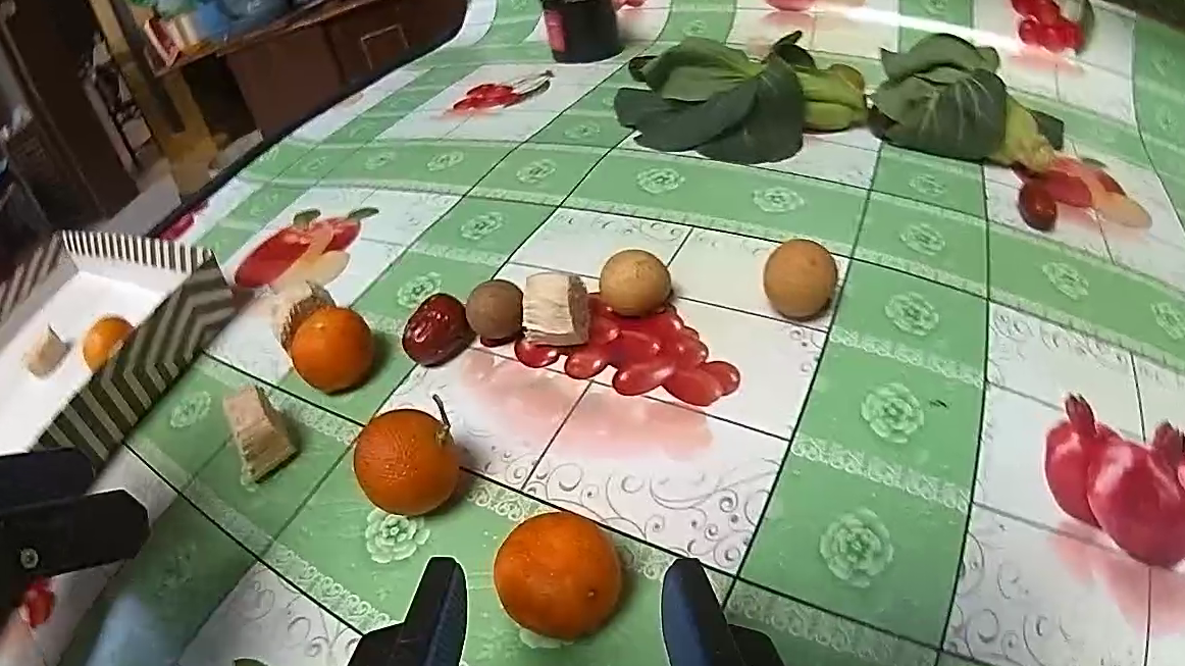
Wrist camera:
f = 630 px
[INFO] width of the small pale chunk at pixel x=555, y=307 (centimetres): 2.3
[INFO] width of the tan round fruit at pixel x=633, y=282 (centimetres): 2.6
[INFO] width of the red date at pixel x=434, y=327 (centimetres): 2.7
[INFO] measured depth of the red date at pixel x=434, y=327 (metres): 0.222
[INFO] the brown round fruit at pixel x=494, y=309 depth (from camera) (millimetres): 217
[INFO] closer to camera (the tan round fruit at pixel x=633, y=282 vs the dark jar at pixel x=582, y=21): tan round fruit
